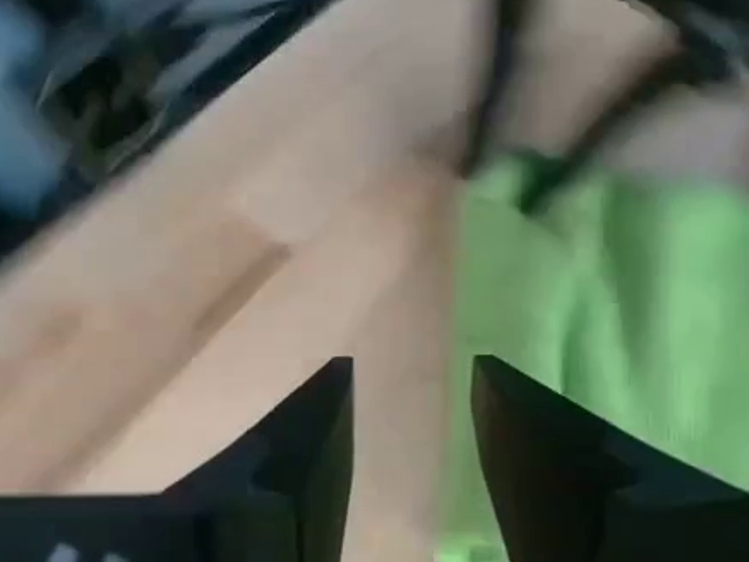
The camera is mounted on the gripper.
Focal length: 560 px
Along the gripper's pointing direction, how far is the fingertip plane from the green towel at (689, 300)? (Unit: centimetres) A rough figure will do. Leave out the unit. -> 8
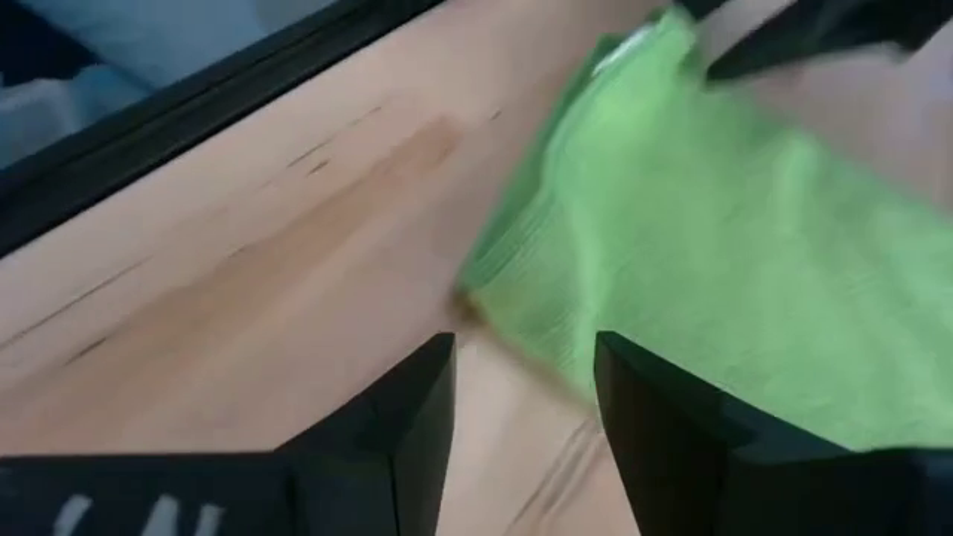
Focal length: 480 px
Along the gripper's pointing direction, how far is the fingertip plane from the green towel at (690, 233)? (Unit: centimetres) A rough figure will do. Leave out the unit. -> 6
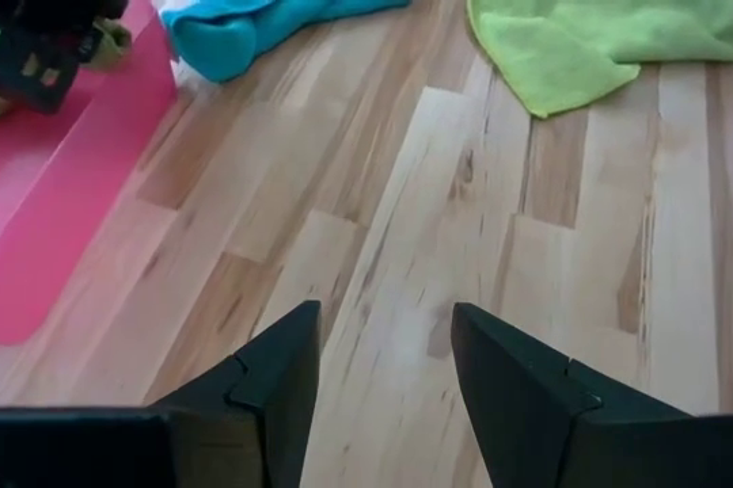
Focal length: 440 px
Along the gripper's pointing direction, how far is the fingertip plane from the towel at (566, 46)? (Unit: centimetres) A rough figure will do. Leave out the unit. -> 29
